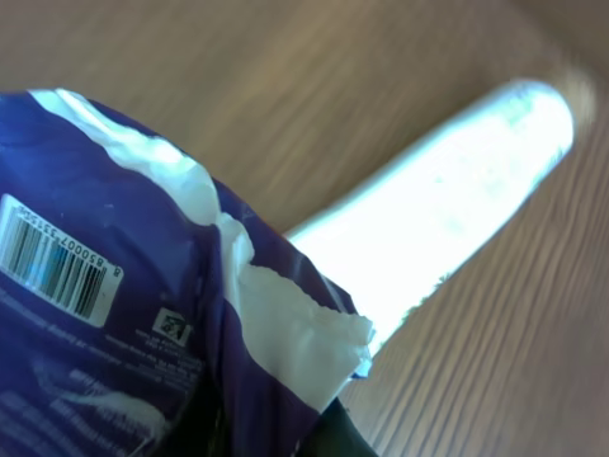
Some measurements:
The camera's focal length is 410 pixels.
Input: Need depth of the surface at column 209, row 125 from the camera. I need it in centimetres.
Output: roughly 20.2 centimetres
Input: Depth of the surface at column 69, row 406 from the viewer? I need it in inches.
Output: roughly 5.8 inches
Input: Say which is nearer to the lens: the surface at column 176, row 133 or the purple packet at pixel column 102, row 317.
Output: the purple packet at pixel column 102, row 317
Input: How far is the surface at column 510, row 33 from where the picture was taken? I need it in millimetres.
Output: roughly 294 millimetres
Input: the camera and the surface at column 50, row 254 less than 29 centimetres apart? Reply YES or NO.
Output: YES
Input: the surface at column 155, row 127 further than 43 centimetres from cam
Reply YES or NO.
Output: NO
